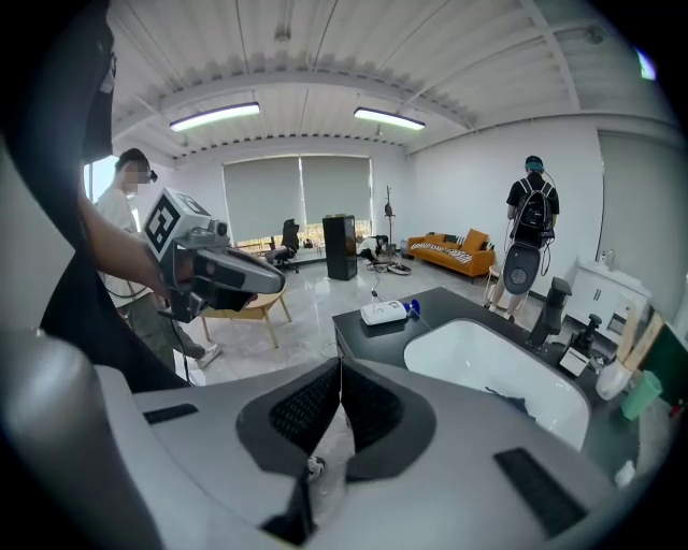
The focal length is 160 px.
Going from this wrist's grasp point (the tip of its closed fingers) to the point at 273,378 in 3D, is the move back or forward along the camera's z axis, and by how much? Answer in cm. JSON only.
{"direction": "back", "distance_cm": 3.3}

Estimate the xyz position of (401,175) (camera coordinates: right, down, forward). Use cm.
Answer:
(150.9, -268.1, 369.9)

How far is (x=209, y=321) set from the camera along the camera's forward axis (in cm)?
167.5

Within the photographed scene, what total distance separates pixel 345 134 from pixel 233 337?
14.098 feet

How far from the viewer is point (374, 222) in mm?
4012

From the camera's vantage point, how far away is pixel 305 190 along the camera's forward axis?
3.38 meters

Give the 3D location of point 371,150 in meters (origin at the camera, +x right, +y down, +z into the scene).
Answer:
(0.679, -3.117, 3.351)

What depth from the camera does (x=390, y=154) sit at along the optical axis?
3477mm

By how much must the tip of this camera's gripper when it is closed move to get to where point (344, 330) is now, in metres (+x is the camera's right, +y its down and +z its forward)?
(0.009, 0.087, 0.318)

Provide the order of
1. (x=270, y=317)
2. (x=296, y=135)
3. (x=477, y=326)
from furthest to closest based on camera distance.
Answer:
(x=296, y=135), (x=270, y=317), (x=477, y=326)

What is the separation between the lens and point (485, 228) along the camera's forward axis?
229.7 centimetres

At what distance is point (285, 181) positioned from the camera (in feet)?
10.44

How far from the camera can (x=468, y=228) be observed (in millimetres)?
2631

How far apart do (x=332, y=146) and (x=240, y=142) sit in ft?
6.75

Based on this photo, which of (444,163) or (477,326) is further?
(444,163)

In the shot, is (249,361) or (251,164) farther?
(251,164)

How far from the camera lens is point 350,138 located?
122.70 inches

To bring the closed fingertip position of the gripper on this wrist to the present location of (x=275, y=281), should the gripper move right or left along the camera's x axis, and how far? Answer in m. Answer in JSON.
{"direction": "left", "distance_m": 0.070}

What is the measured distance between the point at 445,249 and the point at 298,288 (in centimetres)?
276.4

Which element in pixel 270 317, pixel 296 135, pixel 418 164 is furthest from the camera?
pixel 418 164

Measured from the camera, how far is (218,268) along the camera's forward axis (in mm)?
153

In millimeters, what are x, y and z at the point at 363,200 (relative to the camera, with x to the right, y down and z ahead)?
(506, -1949, 3816)

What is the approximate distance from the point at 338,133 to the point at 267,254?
305.7 centimetres

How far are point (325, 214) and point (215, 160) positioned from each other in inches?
110.26

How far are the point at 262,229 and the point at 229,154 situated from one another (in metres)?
1.87

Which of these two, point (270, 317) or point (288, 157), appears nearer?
point (270, 317)

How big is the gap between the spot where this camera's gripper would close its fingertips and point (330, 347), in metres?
1.37
